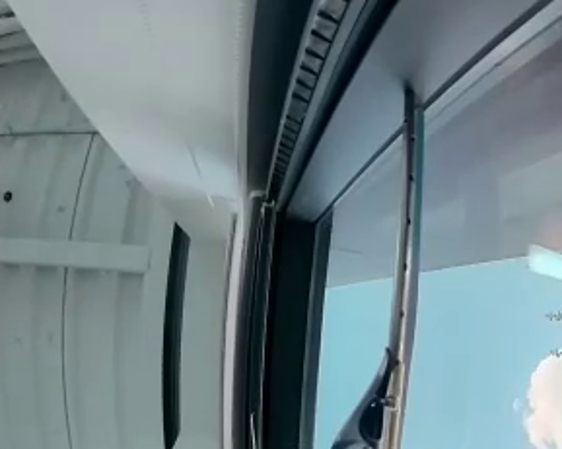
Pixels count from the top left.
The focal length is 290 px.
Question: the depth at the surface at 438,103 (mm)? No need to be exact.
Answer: 170 mm

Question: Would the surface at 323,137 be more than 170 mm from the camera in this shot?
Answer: Yep

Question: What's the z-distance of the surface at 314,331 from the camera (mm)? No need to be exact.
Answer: 446 mm

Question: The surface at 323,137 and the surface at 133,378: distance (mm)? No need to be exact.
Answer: 1489 mm

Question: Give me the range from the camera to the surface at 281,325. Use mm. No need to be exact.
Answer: 416 mm

